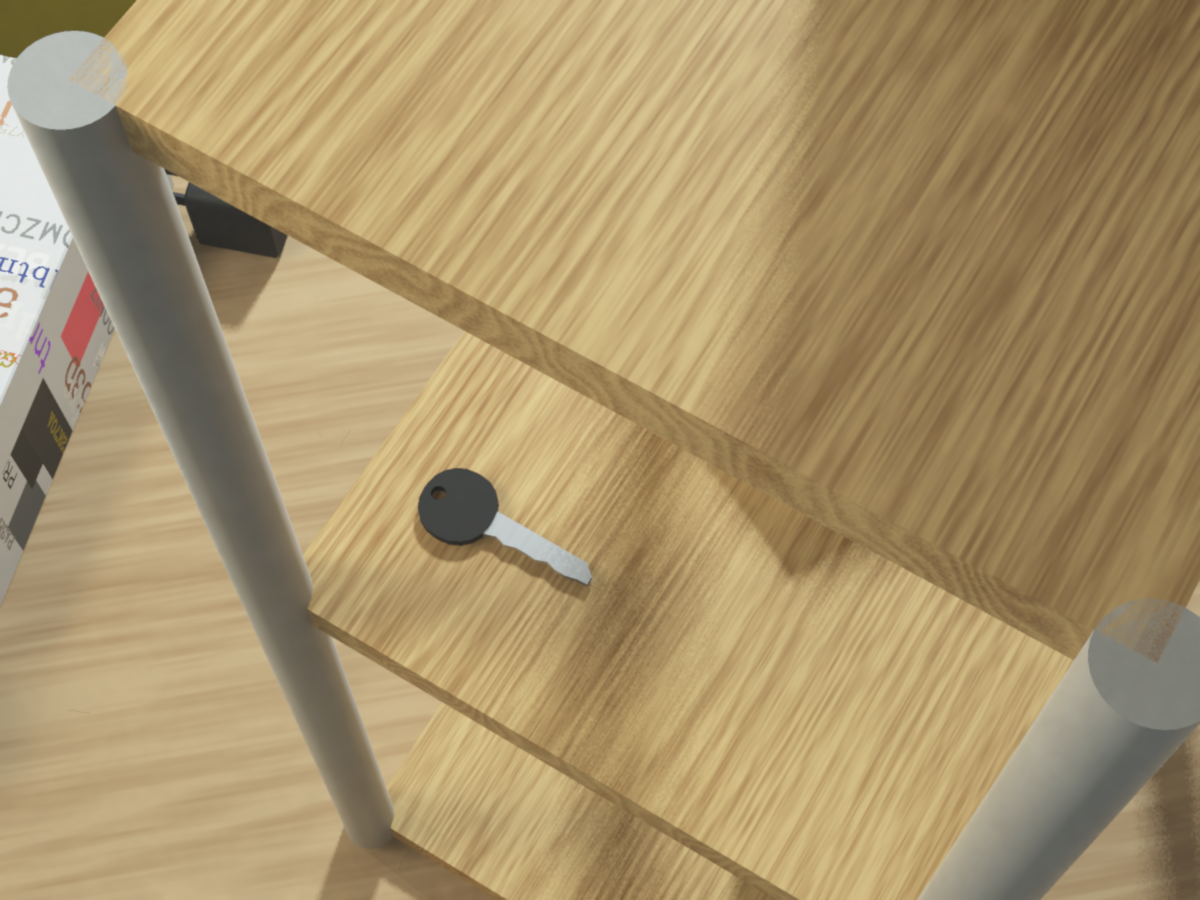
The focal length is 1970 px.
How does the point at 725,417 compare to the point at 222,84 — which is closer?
the point at 725,417

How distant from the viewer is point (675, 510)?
0.50 meters

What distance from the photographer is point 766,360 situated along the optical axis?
0.28 meters

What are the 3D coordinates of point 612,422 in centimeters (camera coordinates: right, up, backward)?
(0.3, 0.7, -51.4)

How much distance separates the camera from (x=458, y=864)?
68.0 cm

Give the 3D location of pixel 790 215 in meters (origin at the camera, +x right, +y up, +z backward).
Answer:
(0.028, 0.035, -0.290)

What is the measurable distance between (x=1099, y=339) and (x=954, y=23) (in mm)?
58

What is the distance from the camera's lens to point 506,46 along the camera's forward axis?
303 mm

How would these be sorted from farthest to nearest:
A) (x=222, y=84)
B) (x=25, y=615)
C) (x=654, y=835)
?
(x=25, y=615)
(x=654, y=835)
(x=222, y=84)

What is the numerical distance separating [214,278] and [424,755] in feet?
0.73

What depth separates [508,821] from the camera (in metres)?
0.69

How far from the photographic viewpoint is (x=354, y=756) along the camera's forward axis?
60.1 cm

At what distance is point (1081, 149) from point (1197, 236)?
0.02 metres

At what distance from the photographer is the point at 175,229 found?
1.100ft

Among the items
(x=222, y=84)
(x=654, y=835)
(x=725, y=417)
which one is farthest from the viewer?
(x=654, y=835)

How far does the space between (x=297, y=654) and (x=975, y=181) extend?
0.895 ft

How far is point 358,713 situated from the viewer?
0.59 metres

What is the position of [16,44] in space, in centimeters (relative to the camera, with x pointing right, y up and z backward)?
(-38.9, 27.0, -131.2)

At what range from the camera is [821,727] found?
1.570ft

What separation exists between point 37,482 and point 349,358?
128mm

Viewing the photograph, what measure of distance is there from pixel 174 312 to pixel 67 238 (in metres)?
0.39

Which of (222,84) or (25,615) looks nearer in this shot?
(222,84)

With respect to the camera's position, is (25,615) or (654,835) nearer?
(654,835)
